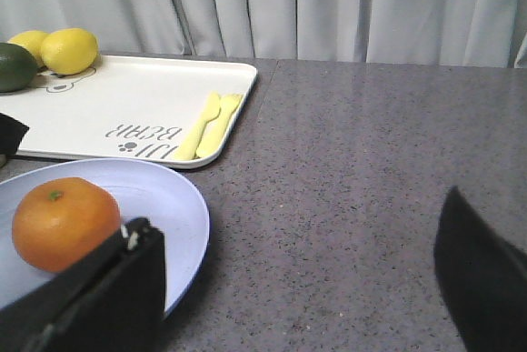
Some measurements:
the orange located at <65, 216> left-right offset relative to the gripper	16.4 centimeters to the left.
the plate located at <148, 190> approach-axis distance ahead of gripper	27.1 centimeters.
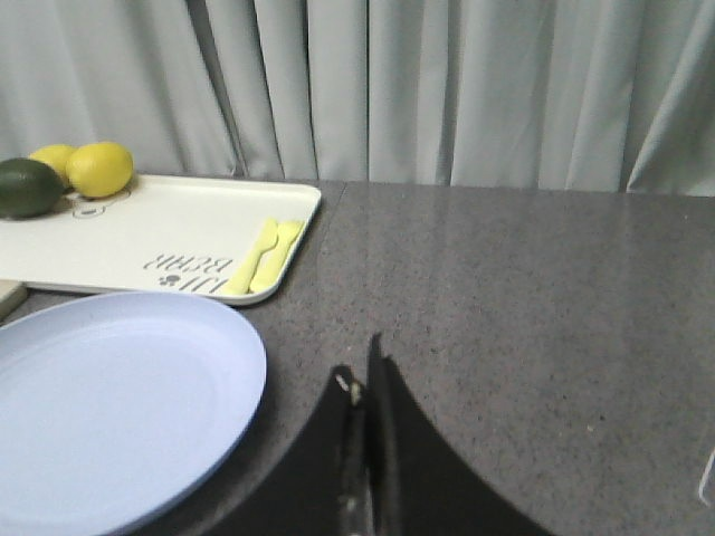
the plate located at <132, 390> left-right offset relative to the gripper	16.5 centimeters to the left.
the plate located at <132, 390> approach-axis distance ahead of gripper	24.2 centimeters.
